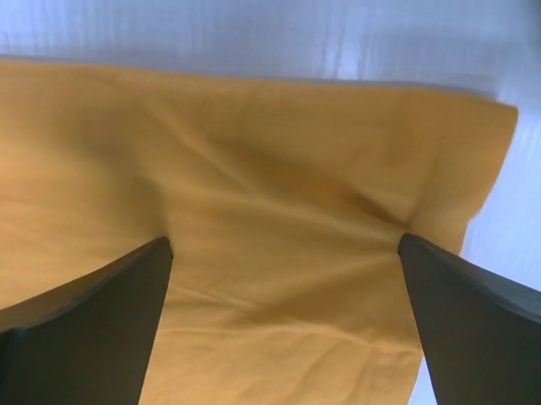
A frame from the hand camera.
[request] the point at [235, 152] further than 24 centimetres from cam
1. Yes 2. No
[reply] 2. No
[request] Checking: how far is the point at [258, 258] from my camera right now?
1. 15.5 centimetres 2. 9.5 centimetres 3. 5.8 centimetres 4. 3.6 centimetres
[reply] 1. 15.5 centimetres
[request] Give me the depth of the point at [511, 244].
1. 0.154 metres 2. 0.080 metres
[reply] 1. 0.154 metres
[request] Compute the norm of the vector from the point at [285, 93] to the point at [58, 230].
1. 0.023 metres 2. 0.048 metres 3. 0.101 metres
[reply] 3. 0.101 metres
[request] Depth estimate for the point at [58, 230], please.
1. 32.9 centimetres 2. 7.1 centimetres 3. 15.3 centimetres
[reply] 3. 15.3 centimetres
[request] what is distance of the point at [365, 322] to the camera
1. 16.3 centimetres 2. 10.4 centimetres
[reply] 1. 16.3 centimetres
